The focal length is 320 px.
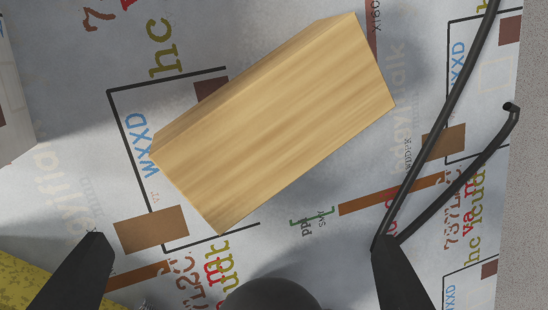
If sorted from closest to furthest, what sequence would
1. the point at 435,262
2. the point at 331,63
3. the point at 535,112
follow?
the point at 331,63
the point at 435,262
the point at 535,112

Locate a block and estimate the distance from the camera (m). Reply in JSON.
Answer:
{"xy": [273, 121], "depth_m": 0.130}

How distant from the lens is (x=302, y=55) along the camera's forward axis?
126 millimetres

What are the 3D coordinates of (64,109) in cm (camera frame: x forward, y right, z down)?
(14.2, -9.4, -2.0)

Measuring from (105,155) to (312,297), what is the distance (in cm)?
13.0

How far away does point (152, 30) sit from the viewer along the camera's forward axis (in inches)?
5.62

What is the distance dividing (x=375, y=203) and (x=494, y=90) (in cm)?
10.8

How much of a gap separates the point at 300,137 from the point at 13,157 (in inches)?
4.42

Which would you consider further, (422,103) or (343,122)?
(422,103)

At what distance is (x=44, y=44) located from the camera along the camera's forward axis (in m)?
0.133

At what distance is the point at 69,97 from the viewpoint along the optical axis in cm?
14.1

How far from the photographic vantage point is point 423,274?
0.243 meters

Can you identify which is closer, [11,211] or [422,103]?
[11,211]

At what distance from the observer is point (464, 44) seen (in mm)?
192

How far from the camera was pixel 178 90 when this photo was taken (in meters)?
0.153

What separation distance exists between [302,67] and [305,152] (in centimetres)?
3.6

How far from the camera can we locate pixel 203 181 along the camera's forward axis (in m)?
0.129

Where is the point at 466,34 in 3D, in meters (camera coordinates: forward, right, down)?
(0.190, 0.115, -0.072)
